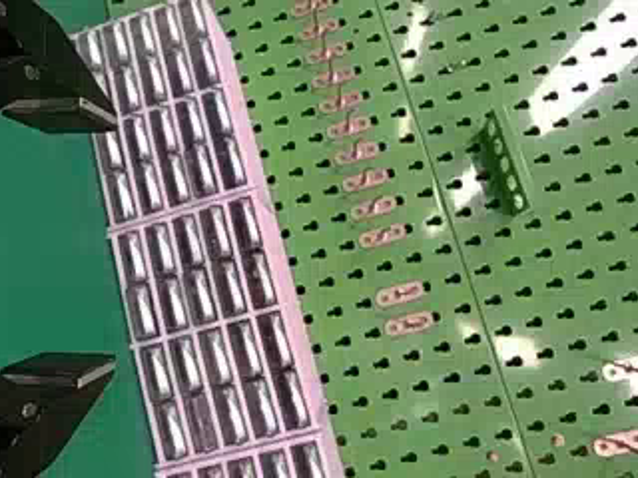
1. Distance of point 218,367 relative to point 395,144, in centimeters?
46.4cm
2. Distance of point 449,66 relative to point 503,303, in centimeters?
41.6cm
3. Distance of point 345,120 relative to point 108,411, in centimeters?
57.4cm
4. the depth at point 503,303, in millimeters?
694mm
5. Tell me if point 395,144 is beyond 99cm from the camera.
nope
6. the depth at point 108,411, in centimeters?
50.1cm
